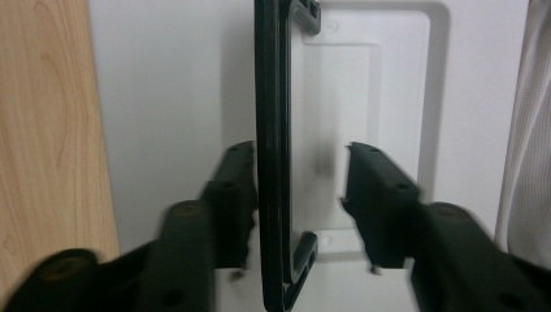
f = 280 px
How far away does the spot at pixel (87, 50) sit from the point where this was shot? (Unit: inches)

Its depth is about 9.5 in.

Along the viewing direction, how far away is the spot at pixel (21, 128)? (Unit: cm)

25.2 cm or so.

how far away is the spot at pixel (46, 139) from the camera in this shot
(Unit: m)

Roughly 0.255 m.

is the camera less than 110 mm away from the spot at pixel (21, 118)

No.

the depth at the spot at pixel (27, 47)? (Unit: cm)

It's roughly 24.0 cm from the lens.

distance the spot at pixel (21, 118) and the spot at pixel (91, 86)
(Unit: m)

I'd say 0.071 m.

